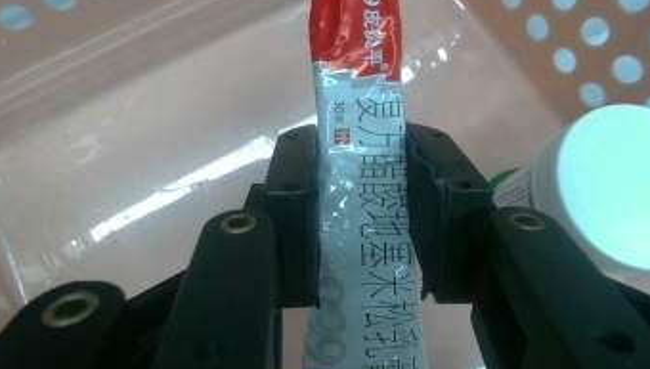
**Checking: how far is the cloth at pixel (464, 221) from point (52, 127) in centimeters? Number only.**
no cloth in this image

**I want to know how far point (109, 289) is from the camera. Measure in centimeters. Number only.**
6.5

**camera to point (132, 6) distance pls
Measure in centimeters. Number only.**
15.3

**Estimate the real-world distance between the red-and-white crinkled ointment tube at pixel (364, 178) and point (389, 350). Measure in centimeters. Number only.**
3.8

